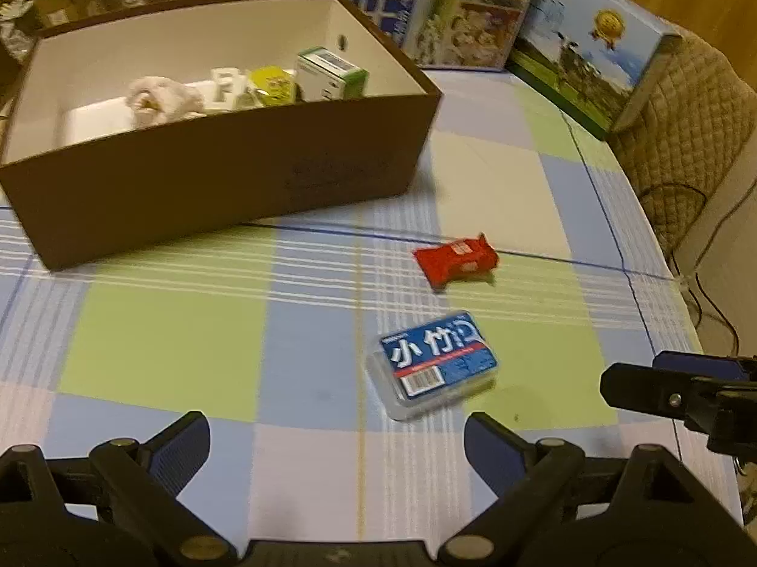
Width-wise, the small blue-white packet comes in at 2.2 in.
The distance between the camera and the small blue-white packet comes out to 11.6 in.
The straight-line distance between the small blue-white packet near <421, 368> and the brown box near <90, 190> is 10.3 in.
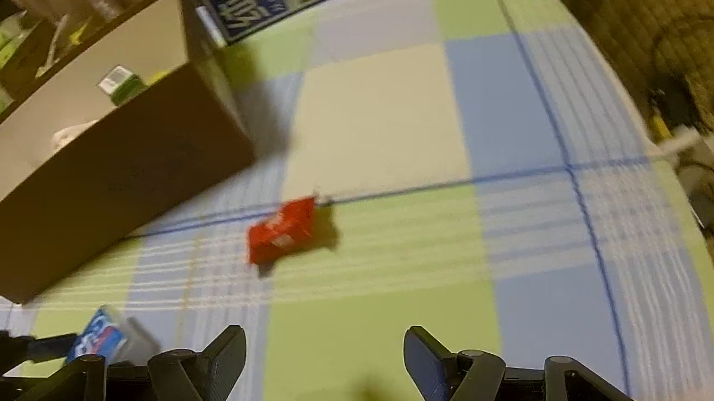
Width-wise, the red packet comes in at 1.1 in.
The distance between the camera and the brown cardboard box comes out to 11.7 in.
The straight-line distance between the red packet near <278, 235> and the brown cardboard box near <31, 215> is 9.2 in.
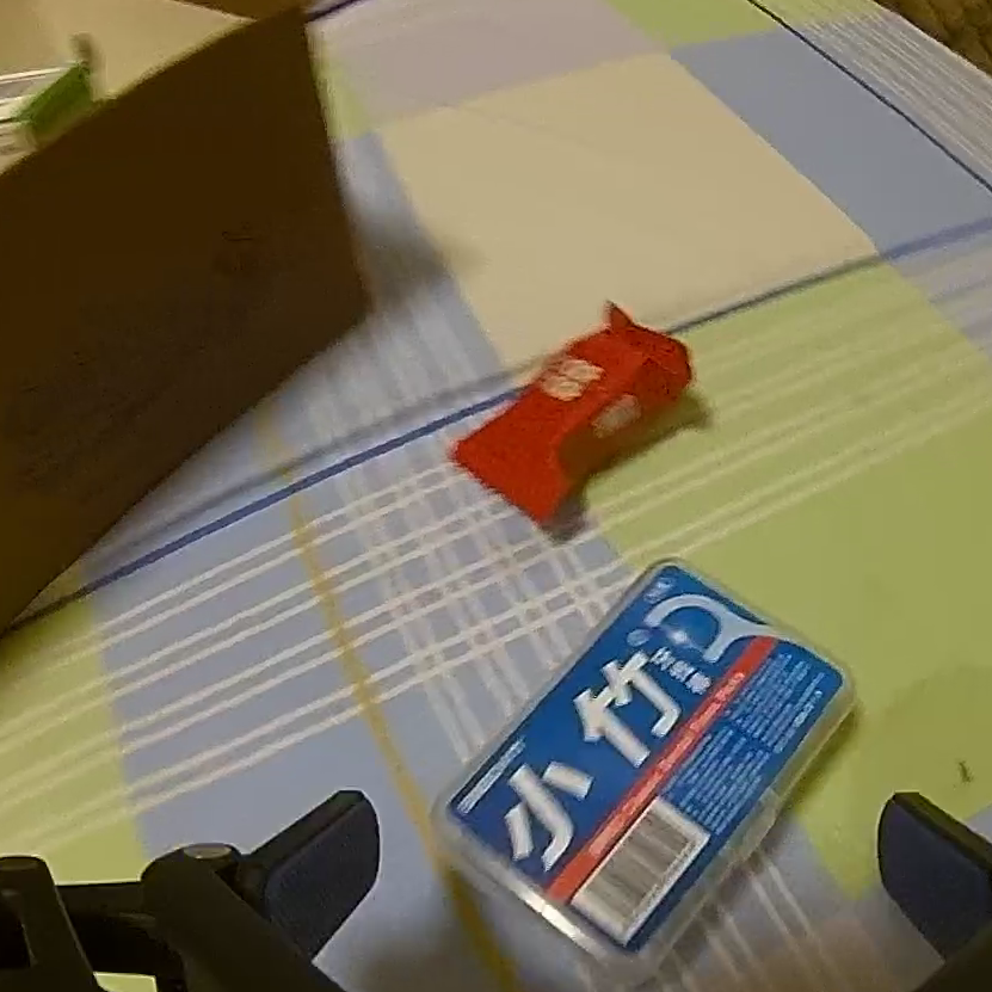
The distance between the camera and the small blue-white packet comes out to 6.9 in.
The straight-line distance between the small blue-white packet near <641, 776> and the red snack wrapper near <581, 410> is 4.1 in.
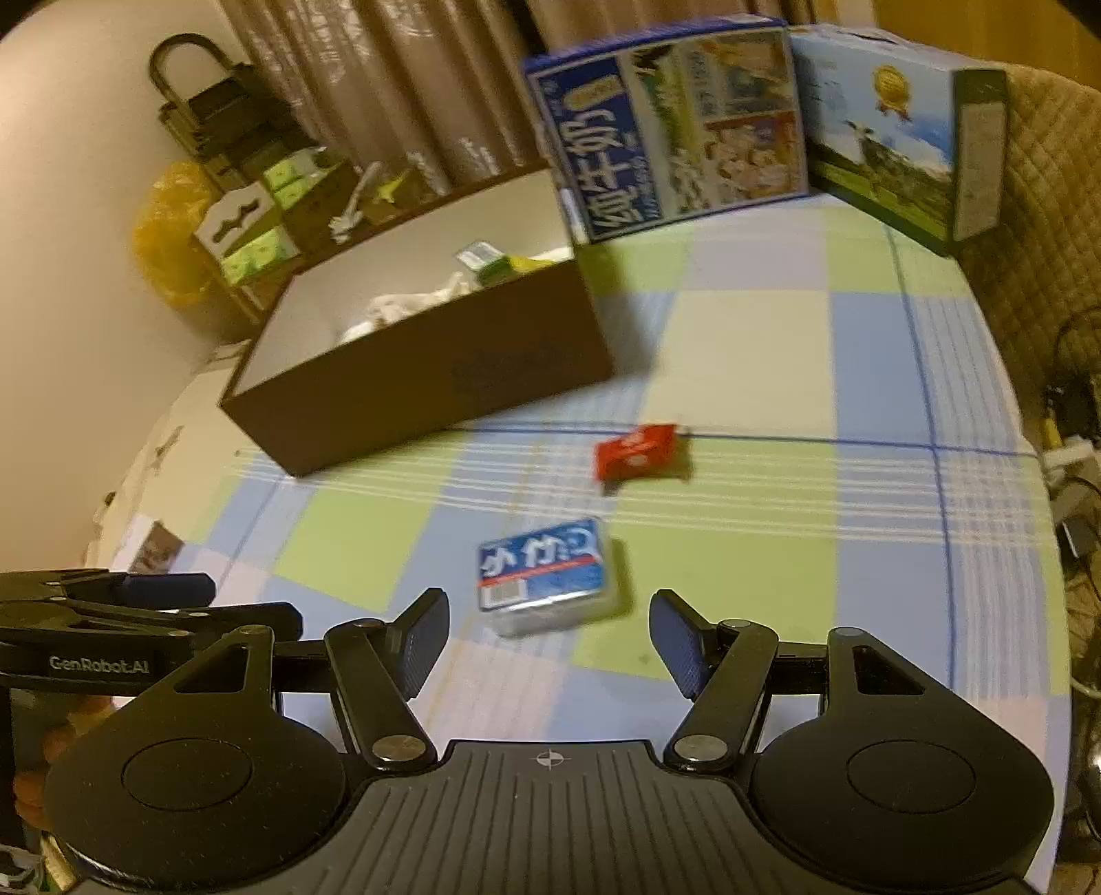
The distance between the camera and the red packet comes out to 13.2 in.
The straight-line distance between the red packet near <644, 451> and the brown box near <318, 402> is 10.8 in.
